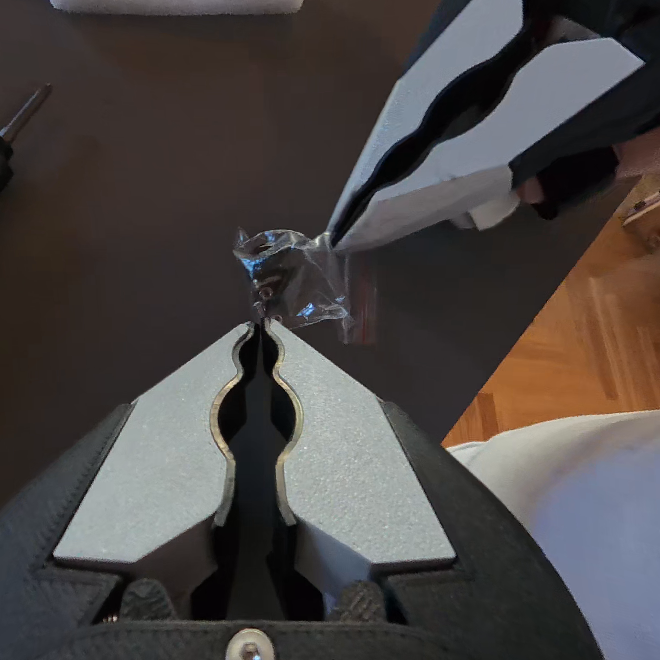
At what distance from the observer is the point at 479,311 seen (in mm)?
204

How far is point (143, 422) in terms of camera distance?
3.31 inches

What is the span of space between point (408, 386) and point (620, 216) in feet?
8.15

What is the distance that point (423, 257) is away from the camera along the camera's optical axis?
0.20 meters

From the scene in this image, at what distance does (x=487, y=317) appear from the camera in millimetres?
205

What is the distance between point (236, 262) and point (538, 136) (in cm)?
10.6

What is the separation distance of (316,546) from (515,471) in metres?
0.20

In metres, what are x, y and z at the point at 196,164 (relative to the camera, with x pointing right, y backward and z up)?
(-0.056, -0.171, 0.067)

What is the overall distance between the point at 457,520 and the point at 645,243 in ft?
8.53

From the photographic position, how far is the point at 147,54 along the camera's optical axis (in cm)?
18.1

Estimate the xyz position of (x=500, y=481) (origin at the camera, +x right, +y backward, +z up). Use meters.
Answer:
(0.086, -0.231, -0.080)

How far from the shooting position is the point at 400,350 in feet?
0.59

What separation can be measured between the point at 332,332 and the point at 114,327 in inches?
3.21

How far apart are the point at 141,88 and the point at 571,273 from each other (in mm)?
2077

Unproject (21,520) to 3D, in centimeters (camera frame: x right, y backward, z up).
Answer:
(-5.1, -6.1, -3.2)

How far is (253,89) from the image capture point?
0.20m

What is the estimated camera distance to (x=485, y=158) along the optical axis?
0.499 feet

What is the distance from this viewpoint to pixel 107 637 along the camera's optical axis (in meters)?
0.04
